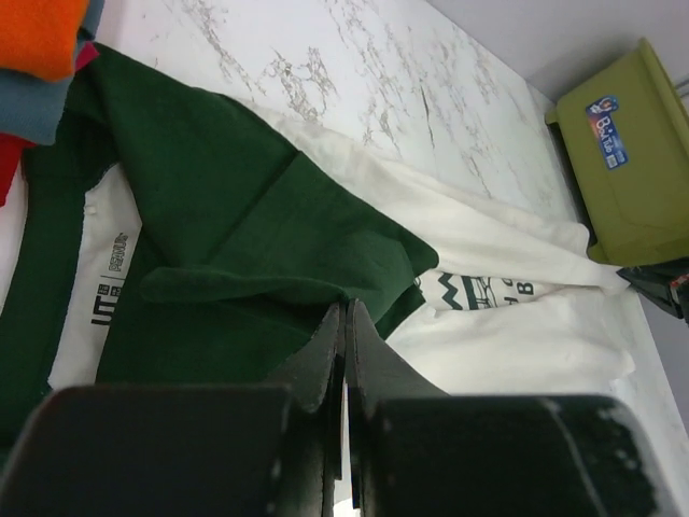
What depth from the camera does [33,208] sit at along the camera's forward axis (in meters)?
0.198

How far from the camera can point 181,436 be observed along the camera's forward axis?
0.031m

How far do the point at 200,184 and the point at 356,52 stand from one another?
0.874 feet

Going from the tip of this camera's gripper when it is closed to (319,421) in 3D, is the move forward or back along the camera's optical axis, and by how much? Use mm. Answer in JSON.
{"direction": "back", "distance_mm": 107}

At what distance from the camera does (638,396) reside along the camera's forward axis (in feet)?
1.909

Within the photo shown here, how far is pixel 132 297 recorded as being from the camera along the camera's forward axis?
0.210m

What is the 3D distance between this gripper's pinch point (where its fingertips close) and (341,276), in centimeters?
12.6

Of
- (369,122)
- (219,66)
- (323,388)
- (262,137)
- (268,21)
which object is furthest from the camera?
(369,122)

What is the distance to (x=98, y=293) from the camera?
0.677ft

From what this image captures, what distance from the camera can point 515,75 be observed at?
72.4 centimetres

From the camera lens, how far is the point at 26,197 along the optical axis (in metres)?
0.201

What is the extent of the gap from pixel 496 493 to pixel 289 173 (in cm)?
27.2

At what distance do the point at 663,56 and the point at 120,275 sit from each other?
0.911 metres

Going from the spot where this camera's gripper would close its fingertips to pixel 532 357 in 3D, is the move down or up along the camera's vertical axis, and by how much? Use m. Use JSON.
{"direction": "down", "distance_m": 0.083}

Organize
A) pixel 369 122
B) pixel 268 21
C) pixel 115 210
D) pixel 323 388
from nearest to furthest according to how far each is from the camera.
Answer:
pixel 323 388
pixel 115 210
pixel 268 21
pixel 369 122

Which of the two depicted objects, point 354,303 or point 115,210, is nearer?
point 354,303

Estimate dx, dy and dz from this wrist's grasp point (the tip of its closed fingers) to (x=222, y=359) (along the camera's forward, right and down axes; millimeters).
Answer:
(68, -65, 33)

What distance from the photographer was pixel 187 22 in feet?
0.993

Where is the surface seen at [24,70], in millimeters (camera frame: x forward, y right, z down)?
(110, -86, -50)

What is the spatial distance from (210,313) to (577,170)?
64.8 centimetres

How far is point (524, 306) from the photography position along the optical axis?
1.484 feet

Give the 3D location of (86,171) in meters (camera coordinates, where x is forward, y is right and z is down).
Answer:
(0.217, -0.137, -0.046)

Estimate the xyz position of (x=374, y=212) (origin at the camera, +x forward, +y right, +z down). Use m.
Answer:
(0.319, 0.018, -0.035)

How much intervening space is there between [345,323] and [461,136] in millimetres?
445

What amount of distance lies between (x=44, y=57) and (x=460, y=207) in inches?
13.62

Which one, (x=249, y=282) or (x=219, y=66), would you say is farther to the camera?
(x=219, y=66)

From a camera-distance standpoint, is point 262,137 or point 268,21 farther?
point 268,21
